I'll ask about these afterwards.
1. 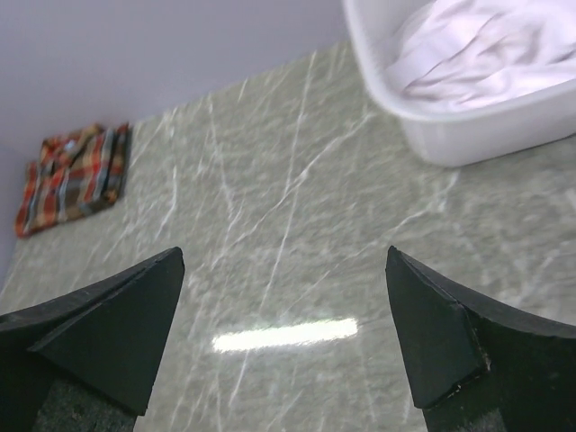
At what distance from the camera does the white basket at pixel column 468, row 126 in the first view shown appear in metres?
0.369 m
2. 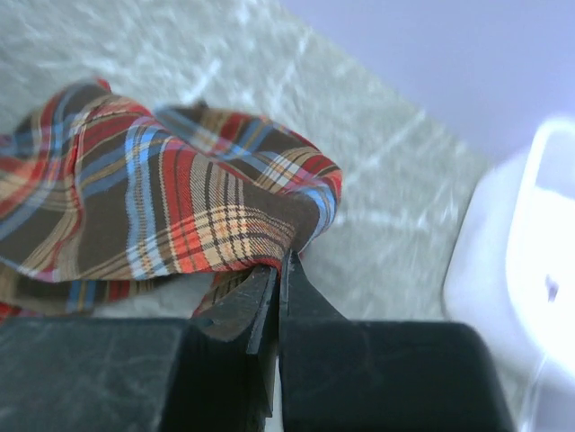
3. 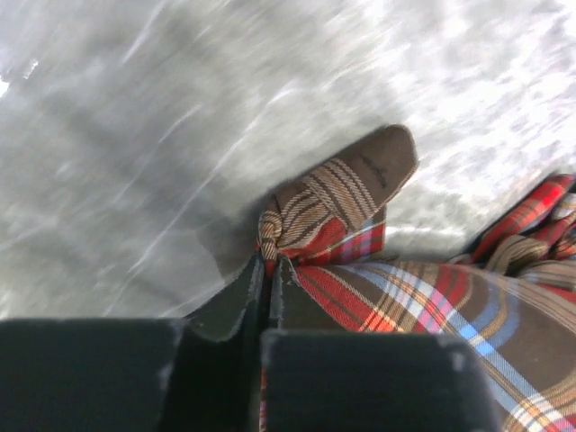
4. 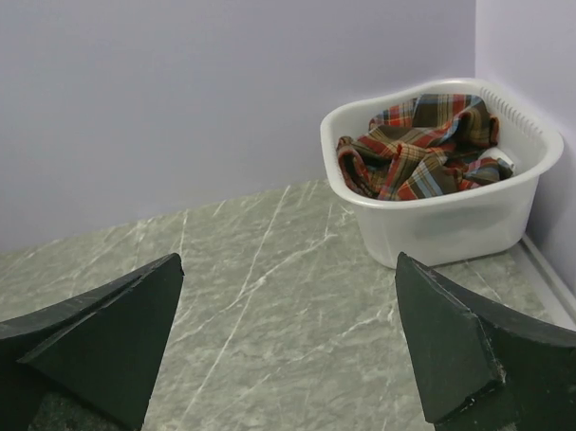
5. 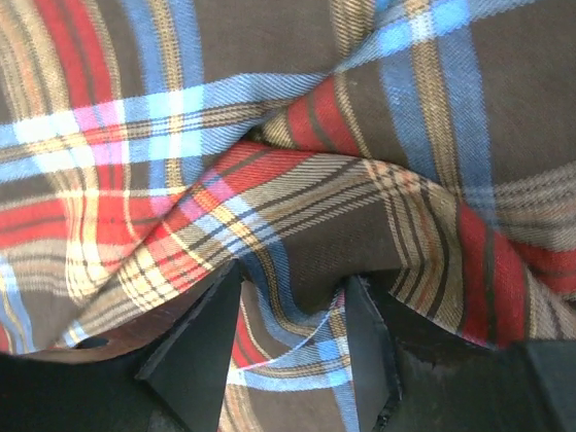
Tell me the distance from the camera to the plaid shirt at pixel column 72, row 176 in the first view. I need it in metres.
0.773 m
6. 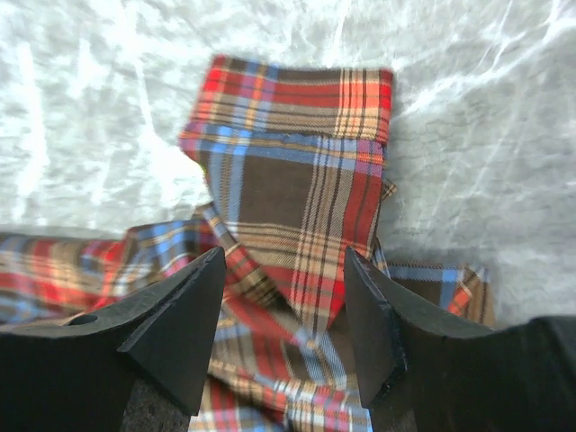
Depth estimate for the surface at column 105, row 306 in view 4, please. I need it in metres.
0.094 m
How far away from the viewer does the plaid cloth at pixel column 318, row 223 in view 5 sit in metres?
0.138 m
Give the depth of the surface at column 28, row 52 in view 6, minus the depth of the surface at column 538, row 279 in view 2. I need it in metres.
-0.220 m
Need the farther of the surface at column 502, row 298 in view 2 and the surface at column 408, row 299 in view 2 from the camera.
the surface at column 408, row 299 in view 2
